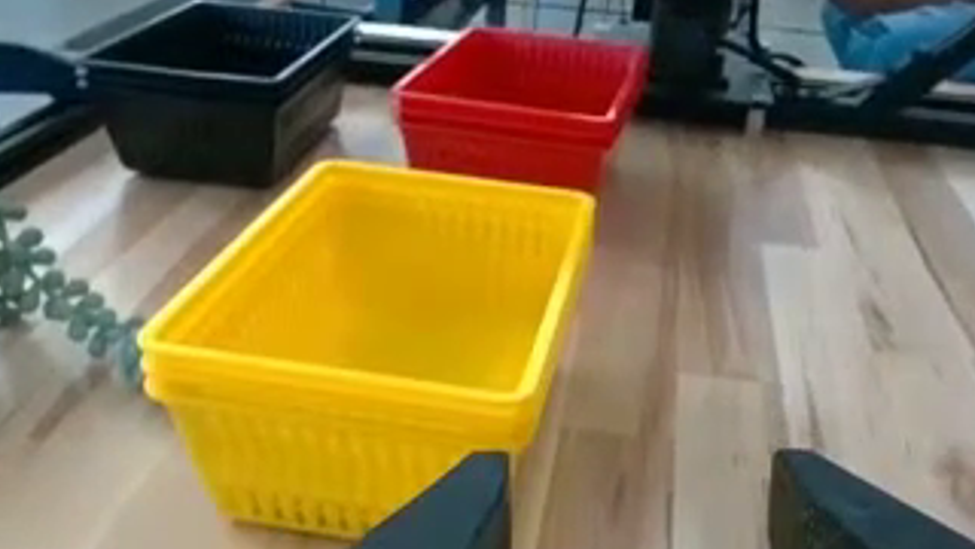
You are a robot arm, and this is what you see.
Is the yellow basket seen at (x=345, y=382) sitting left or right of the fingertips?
Left.

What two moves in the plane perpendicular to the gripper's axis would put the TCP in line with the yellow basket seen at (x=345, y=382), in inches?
2.8 inches left, then 1.9 inches down.

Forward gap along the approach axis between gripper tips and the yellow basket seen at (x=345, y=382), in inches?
5.9 inches.

